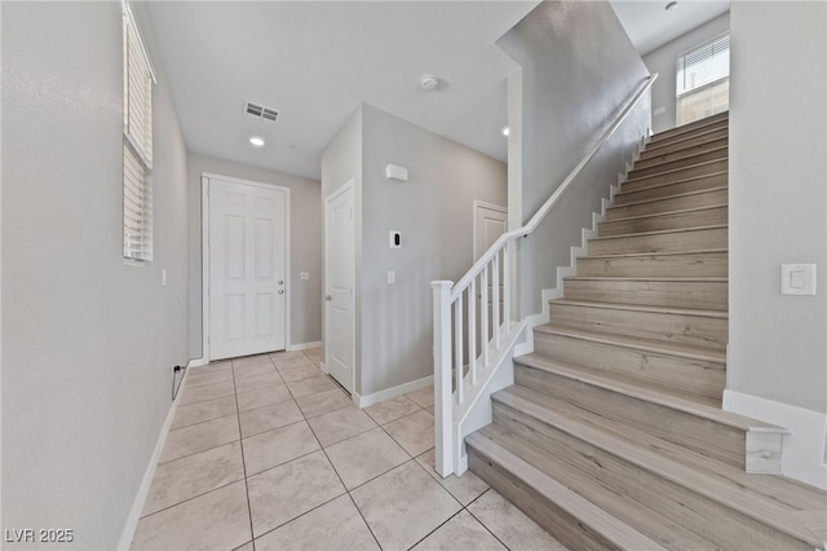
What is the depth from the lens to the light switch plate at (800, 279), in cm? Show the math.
Edge pixels: (780, 279), (816, 279)
Actual size parallel to the image plane ≈ 13.5 cm
Apparent size = 816 - 780 = 36 px
Focal length ≈ 290 px
Distance = focal length × actual size / apparent size = 290 × 13.5 / 36 = 108.8 cm
